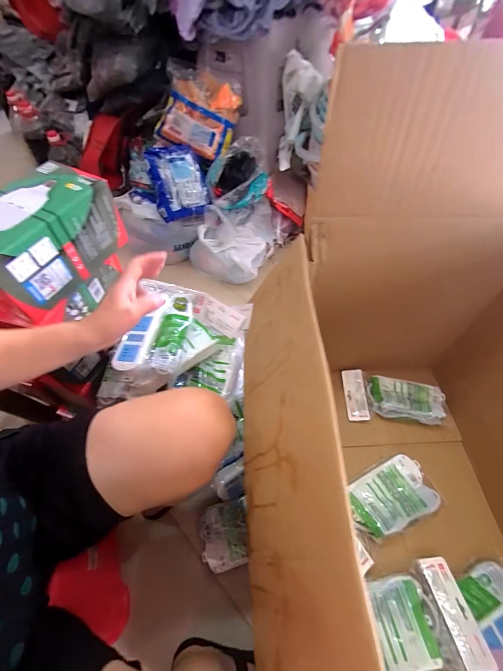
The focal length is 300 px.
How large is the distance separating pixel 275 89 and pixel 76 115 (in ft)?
3.117

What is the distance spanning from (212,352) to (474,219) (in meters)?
0.520

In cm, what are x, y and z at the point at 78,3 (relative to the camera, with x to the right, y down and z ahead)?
(-55.2, -105.8, 90.9)

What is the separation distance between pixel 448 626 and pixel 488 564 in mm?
152

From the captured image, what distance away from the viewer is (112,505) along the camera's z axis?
0.403 metres

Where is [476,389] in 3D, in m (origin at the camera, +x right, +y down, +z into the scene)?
(0.569, 0.136, 0.768)

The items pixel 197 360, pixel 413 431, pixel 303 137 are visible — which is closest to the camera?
pixel 197 360

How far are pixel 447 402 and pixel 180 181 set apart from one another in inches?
40.95

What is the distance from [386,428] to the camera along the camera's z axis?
79.7cm

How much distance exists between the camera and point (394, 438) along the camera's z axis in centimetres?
78.9

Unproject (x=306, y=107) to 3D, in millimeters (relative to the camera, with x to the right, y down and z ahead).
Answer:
(187, -783, 1002)

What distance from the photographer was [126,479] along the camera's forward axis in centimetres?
37.7

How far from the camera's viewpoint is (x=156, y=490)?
39.3 centimetres

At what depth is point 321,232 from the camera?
52.8 cm

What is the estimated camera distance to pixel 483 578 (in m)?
0.601

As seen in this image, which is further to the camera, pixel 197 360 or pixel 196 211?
pixel 196 211

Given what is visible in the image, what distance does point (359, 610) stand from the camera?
0.863 ft

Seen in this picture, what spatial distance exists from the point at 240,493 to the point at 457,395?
62.0 cm

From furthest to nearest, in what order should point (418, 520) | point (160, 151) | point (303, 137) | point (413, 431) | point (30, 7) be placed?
point (30, 7), point (303, 137), point (160, 151), point (413, 431), point (418, 520)

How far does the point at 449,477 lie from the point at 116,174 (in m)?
1.544

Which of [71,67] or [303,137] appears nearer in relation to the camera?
[303,137]

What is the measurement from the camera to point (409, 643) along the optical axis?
53.5 centimetres

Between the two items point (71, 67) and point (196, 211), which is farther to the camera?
point (71, 67)
